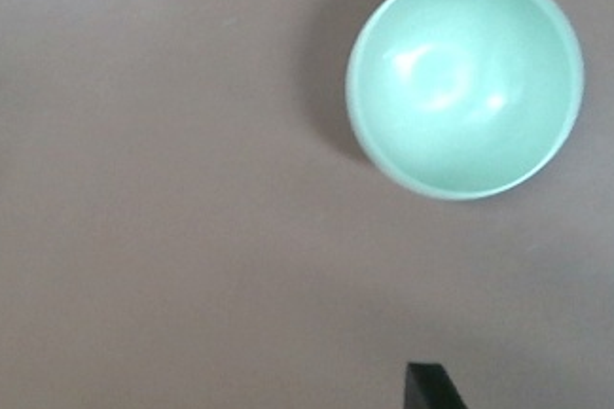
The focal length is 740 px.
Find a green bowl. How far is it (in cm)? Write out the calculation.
Position in the image: (465, 80)
Edge pixels: (345, 84), (584, 84)
Size in pixels = 584 − 345 = 239 px
Actual size ≈ 14.0 cm
Depth = focal length × actual size / size in pixels = 740 × 14.0 / 239 = 43.3 cm
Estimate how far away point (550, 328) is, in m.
0.499
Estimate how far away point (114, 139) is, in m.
0.491
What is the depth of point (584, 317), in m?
0.498
